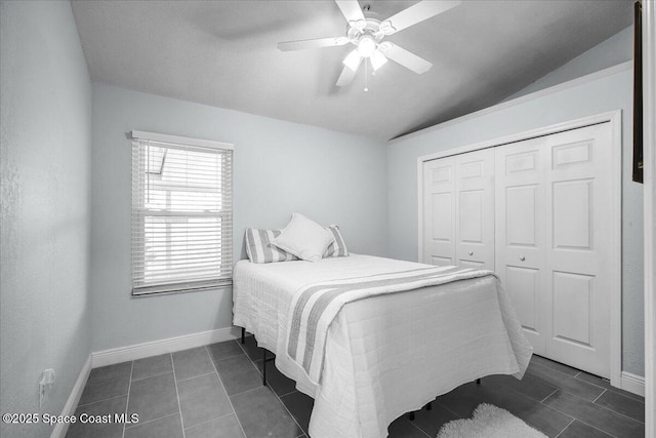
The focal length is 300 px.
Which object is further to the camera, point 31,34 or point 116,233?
point 116,233

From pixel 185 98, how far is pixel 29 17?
5.54 ft

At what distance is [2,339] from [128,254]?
1.78m

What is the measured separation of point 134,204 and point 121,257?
467mm

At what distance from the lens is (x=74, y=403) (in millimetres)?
1873

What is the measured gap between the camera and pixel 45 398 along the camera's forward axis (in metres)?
1.37

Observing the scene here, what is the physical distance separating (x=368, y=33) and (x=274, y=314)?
6.27 ft

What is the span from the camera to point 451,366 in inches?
69.3

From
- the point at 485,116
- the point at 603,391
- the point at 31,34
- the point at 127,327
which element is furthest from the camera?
the point at 485,116

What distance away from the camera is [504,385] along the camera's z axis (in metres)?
2.20

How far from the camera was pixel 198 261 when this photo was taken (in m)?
2.88

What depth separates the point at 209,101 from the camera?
2904mm

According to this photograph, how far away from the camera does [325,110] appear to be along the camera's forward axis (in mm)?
3363

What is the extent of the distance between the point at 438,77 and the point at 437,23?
0.73 m

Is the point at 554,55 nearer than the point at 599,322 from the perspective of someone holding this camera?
No

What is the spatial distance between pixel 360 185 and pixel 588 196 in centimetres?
234

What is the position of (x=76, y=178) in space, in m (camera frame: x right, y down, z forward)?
(-1.62, -0.26, 1.94)

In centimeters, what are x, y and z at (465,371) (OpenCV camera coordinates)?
(83, 92, 182)

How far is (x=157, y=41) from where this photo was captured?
223cm

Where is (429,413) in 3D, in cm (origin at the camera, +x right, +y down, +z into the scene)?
(63, 120, 186)

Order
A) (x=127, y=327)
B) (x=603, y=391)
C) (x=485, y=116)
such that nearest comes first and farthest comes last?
(x=603, y=391) < (x=127, y=327) < (x=485, y=116)

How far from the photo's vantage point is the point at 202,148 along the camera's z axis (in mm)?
2906

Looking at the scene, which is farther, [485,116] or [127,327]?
[485,116]
